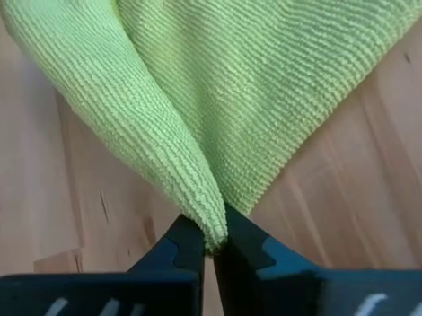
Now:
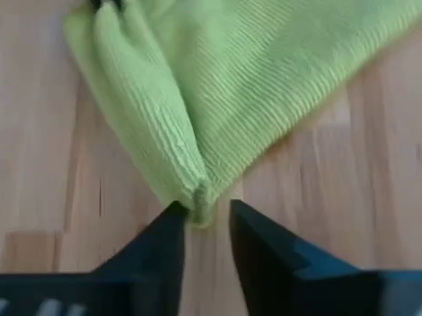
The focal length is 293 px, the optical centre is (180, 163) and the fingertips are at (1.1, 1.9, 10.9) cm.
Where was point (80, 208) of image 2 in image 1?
[89, 223]
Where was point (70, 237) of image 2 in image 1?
[87, 250]
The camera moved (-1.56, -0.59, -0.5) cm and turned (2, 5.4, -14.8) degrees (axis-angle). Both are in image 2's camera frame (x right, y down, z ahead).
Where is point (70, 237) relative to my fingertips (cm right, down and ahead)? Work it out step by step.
In image 1: (87, 250)
Lens distortion: small
With the camera's turn undone = (87, 250) rotated by (-2, -5.4, 14.8) degrees = (33, 233)
Disparity in x = 33 - 70 = -37 px
Pixels from centre = 33 - 180 = -147 px
Depth = (focal length · move right - pixels from centre · move ahead) / disparity = (293 · (-1.56) - (-147) · (-0.5)) / (-37) = (-457.08 - 73.5) / (-37) = -530.58 / (-37) = 14.3 cm
Right of the camera = (x - centre x) · depth / focal length = (70 - 180) · 14.3 / 293 = -5.4 cm
Down from the camera = (y - centre y) · depth / focal length = (237 - 163) · 14.3 / 293 = 3.6 cm
Offset = (right, down, depth) - fingertips = (-5.4, 3.6, 14.3) - (1.1, 1.9, 10.9) = (-6.5, 1.7, 3.4) cm
Is that point where the fingertips would close? no
